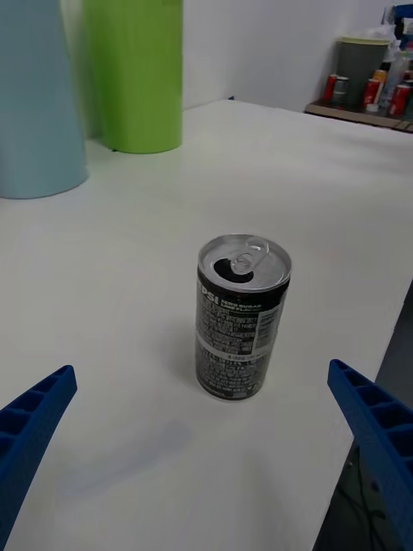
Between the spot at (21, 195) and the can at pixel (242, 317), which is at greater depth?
spot at (21, 195)
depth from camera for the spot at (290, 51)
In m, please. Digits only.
1.163
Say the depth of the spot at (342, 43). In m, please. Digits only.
1.442
